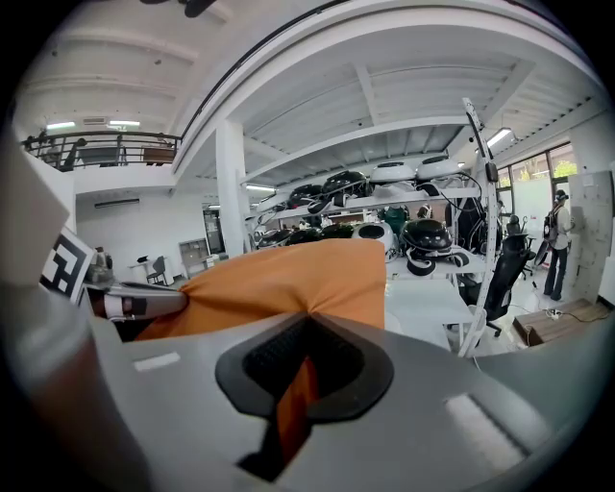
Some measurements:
Pixel (195, 152) sits 1.66 m from the camera.
Between pixel (366, 117) and pixel (329, 116), the distance is 0.60 m.
The camera is separated from pixel (290, 182) by 1.70 m.
The depth of pixel (225, 156) is 1.24 m.
The distance from the camera to pixel (351, 227) is 1.23 m.
